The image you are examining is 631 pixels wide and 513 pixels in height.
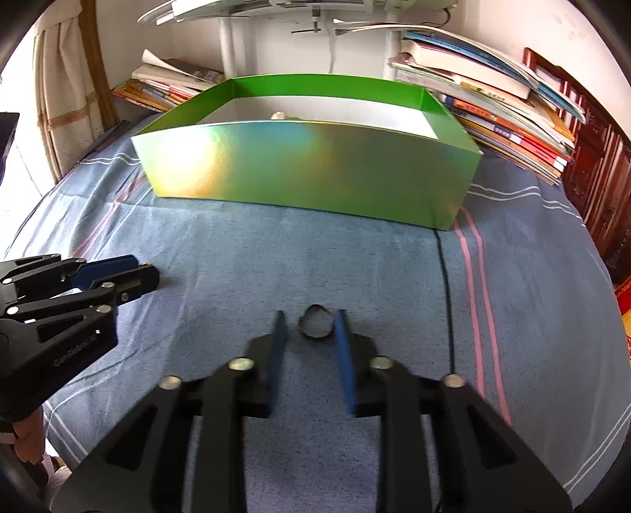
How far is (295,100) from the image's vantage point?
11.30 inches

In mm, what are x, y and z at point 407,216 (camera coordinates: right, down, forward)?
(71, -30, 170)

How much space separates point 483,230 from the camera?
0.16 m

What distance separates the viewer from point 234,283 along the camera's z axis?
148 mm

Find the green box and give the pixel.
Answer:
(308, 177)

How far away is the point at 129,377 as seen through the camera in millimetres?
103

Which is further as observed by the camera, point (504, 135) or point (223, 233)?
point (504, 135)

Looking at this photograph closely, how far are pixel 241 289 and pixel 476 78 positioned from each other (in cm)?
35.4

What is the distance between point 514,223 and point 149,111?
29.48 inches

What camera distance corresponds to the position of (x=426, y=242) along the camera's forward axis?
165 millimetres

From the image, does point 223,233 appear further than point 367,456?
Yes

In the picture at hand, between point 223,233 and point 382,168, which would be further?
point 223,233

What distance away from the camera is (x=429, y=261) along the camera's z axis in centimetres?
15.5

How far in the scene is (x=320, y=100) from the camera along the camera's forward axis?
282 mm

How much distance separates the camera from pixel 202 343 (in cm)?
12.2

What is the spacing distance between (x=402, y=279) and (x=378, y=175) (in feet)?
0.23

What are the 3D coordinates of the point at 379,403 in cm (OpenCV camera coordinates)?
(2.1, 4.5, 6.3)

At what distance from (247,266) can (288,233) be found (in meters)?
0.04
